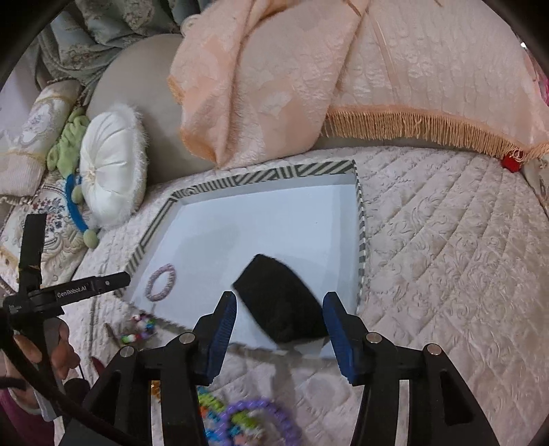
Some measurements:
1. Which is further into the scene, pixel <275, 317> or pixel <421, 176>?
pixel <421, 176>
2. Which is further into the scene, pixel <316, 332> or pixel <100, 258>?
pixel <100, 258>
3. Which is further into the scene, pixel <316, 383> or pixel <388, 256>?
pixel <388, 256>
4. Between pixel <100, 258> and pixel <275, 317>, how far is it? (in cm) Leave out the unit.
55.3
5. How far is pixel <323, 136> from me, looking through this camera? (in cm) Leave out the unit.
32.0
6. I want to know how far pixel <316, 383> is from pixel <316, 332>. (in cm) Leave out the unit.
4.6
